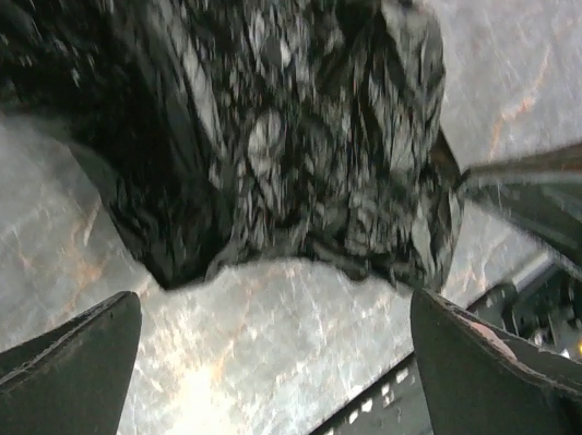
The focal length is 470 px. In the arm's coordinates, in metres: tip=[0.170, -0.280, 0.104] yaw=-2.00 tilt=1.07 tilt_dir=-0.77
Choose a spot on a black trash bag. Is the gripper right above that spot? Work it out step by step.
Black trash bag: pixel (244, 89)
Spot straight below the gripper: (172, 296)
Error right in the picture ≈ 0.000 m
Error up in the picture ≈ 0.077 m
Picture right, in the arm's axes = (cos(yaw), sin(yaw)) = (cos(-2.00), sin(-2.00)) = (-0.416, -0.909)
Picture up, in the arm's axes = (-sin(yaw), cos(yaw)) = (0.909, -0.416)
Move = error right × picture right + error up × picture up = 0.000 × (-0.416, -0.909) + 0.077 × (0.909, -0.416) = (0.070, -0.032) m
Goal = tip + move = (0.170, -0.280) + (0.070, -0.032) = (0.240, -0.312) m
Distance to move = √(0.070² + (-0.032)²) = 0.077 m
Lined up (within 0.02 m)? 0.077 ≥ 0.02, so no
